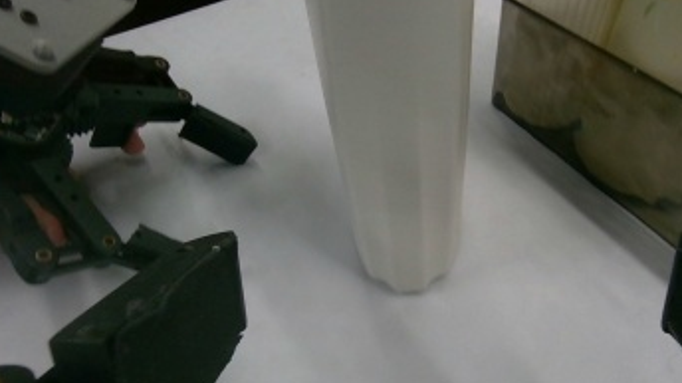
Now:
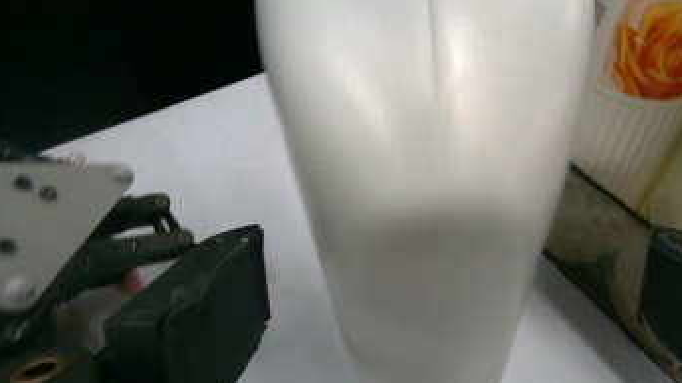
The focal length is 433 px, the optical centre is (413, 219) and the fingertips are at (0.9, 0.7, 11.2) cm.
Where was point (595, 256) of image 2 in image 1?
[568, 120]
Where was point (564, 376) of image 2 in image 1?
[533, 214]
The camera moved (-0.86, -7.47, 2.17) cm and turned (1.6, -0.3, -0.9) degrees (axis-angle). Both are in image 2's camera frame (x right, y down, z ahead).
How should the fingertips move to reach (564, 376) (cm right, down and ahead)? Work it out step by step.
Match in image 1: (533, 214)
Lens distortion: small
With the camera's turn undone = (533, 214) rotated by (-1.6, 0.3, 0.9) degrees = (535, 228)
Shift in y = 228 - 376 = -148 px
Pixels from centre = 228 - 219 = 9 px
Depth = (focal length * move down - pixels from centre * move ahead) / shift = (433 * (-7.47) - 9 * 2.17) / (-148) = (-3234.51 - 19.53) / (-148) = -3254.04 / (-148) = 22.0 cm
Right of the camera = (x - centre x) * depth / focal length = (564 - 413) * 22.0 / 433 = 7.7 cm
Down from the camera = (y - centre y) * depth / focal length = (376 - 219) * 22.0 / 433 = 8.0 cm
Offset = (right, down, depth) - fingertips = (7.7, 8.0, 22.0) - (0.9, 0.7, 11.2) = (6.8, 7.3, 10.8) cm
If I closed now, would that point be between the fingertips? no
